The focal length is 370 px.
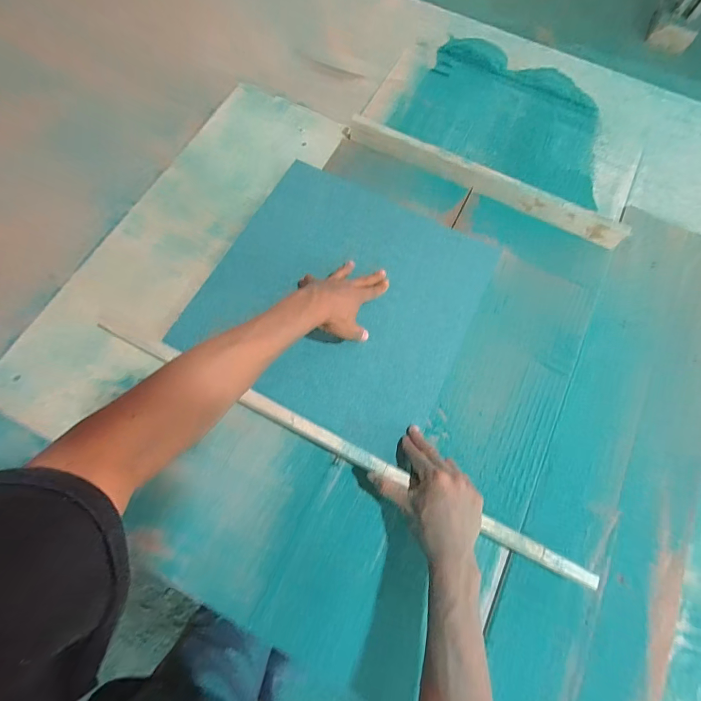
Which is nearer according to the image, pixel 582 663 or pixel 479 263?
pixel 582 663

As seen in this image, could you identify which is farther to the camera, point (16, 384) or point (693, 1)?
point (693, 1)

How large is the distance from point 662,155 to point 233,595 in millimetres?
1050

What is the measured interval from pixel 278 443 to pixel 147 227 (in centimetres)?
42.1

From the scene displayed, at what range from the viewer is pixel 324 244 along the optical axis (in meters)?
0.612

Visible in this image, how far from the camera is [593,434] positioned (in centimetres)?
54.9

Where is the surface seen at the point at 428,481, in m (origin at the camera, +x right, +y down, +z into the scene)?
(0.092, 0.153, 0.439)

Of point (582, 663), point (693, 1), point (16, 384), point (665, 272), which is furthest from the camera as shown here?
point (693, 1)

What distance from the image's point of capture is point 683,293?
0.633 meters

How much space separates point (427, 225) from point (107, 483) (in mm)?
579

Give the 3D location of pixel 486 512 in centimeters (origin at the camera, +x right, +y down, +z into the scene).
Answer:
(18.6, 22.1, 51.1)

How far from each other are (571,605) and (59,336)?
2.631 feet

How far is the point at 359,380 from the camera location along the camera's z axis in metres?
0.549

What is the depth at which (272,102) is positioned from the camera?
0.720 metres

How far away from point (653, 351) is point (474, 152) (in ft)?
1.523

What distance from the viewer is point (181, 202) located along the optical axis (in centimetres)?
63.4

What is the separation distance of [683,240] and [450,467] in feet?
1.993

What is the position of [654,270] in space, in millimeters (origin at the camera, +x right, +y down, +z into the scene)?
(523, -139, 644)

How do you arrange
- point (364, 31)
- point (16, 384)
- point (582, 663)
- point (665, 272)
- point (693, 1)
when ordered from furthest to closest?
point (693, 1)
point (364, 31)
point (665, 272)
point (16, 384)
point (582, 663)

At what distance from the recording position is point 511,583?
19.28 inches

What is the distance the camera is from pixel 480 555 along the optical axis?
1.646 feet

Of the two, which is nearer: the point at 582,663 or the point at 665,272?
the point at 582,663

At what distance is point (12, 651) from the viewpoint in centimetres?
17.7
